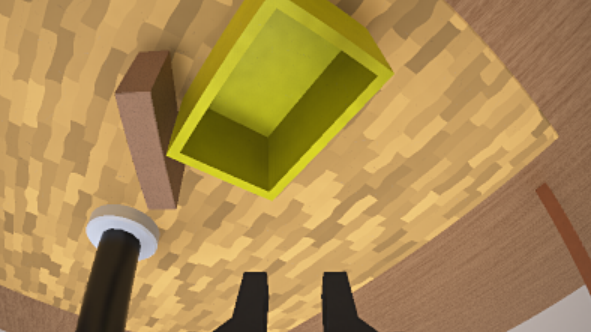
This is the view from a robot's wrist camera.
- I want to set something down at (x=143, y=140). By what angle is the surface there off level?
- 0°
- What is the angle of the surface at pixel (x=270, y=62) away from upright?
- 90°
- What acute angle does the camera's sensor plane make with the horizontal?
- 43°
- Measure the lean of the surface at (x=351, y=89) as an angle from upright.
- 0°
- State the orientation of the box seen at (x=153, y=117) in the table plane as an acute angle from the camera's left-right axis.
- 86°
